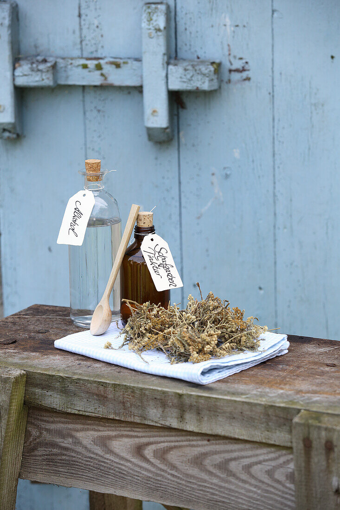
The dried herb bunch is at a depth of 1.13 metres.
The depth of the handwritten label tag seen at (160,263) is 1.19 metres.
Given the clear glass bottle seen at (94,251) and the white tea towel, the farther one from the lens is the clear glass bottle.
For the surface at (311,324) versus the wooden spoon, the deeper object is the surface at (311,324).
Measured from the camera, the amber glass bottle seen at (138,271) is 1.21 metres away.
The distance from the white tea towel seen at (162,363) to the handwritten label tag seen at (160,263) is 0.15 metres.
